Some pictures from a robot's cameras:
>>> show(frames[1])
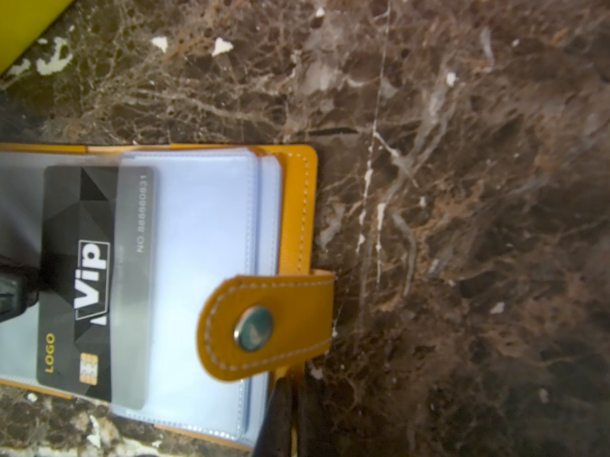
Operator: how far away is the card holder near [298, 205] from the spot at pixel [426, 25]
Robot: About 0.069 metres
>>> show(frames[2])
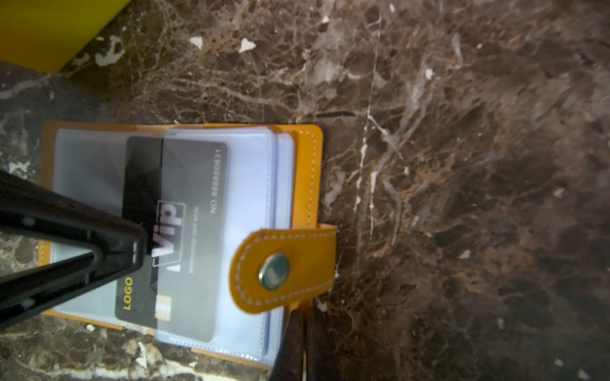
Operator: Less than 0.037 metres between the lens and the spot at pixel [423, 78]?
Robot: No
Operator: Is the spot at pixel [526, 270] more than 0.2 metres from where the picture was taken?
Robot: No
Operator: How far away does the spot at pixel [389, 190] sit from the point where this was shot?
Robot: About 0.090 metres
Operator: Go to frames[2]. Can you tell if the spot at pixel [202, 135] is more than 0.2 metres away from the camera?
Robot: No
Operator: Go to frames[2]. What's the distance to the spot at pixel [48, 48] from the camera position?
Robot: About 0.114 metres
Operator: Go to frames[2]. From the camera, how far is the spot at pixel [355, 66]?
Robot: About 0.093 metres
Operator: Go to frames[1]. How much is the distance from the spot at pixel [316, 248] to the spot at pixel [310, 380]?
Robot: About 0.041 metres
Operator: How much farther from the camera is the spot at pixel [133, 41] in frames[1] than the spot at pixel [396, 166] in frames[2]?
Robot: 0.023 metres
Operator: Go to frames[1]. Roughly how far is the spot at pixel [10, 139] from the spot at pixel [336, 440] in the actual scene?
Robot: About 0.193 metres
